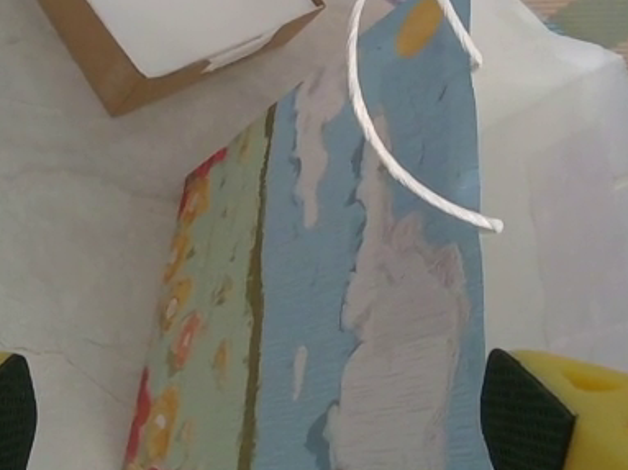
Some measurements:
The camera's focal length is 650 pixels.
> How far forward must the end effector still travel before its fingertips draw even with the paper bag seen at 392,289? [mm]
In the pointing direction, the distance still to close between the jaws and the paper bag seen at 392,289 is 113 mm.
> Relative to the gripper, how far over to the left or right is the paper bag seen at 392,289? [mm]
Measured sideways from the fingers, the position of the paper bag seen at 392,289 is 49 mm to the right.
